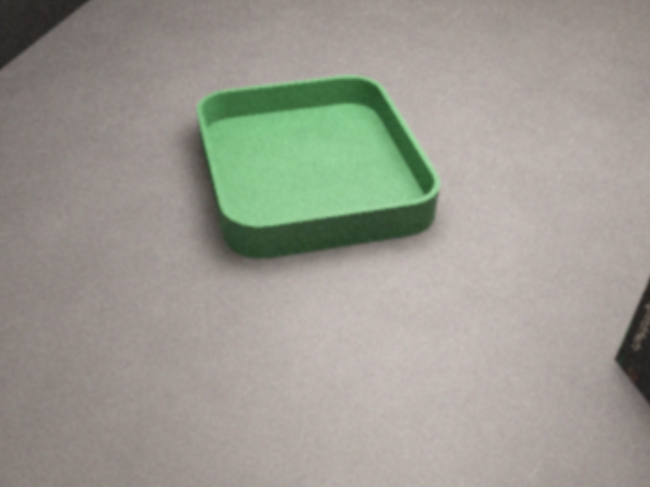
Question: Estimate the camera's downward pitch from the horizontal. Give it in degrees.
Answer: 41°

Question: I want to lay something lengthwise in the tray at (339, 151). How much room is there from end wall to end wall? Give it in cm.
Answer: 17.2 centimetres

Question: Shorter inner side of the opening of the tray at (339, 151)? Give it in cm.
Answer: 14.7 centimetres

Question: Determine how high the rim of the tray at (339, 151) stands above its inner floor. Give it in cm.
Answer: 2.5 centimetres

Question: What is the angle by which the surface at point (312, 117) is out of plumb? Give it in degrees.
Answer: 89°

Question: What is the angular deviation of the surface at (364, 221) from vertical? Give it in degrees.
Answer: 1°

